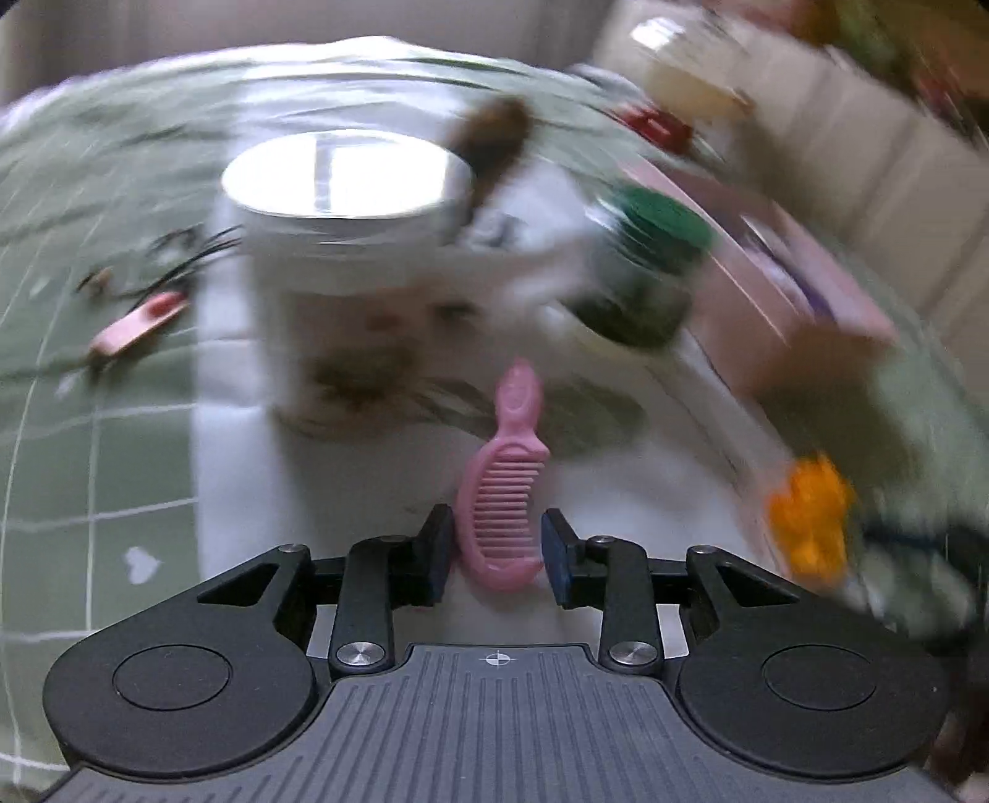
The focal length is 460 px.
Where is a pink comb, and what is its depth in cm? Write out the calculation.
Location: (504, 488)
Edge pixels: (464, 473), (538, 477)
Apparent size = sqrt((538 - 464)**2 + (477 - 473)**2) = 74 px
Actual size ~ 2.5 cm
Depth = focal length * actual size / apparent size = 460 * 2.5 / 74 = 15.5 cm
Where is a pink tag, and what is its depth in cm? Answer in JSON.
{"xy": [140, 328], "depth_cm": 17.1}
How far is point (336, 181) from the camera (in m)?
0.118
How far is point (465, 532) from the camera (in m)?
0.143
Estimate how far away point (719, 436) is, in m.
0.228
